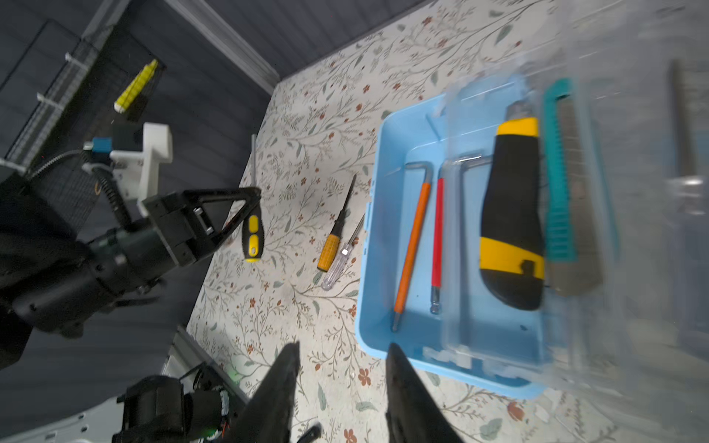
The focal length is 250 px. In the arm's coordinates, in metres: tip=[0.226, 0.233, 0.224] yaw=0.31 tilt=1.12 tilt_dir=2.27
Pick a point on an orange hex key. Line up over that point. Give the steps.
Orange hex key: pixel (427, 165)
Where the gripper would land: (450, 361)
Offset right in the picture ≈ -0.003 m
Offset up in the picture ≈ 0.226 m
Picture right, in the arm's axes = (cos(yaw), sin(yaw)) = (cos(0.31), sin(0.31)) = (0.952, 0.305)
Picture up, in the arm's axes = (-sin(yaw), cos(yaw)) = (-0.305, 0.952)
Move = offset right × picture right + offset up × picture up = -0.003 × (0.952, 0.305) + 0.226 × (-0.305, 0.952) = (-0.072, 0.214) m
Target = tip + move = (0.226, 0.233) + (-0.072, 0.214) = (0.154, 0.447) m
Length of the move = √((-0.072)² + 0.214²) = 0.226 m
Lined up before the move (within 0.02 m)? 0.226 ≥ 0.02, so no
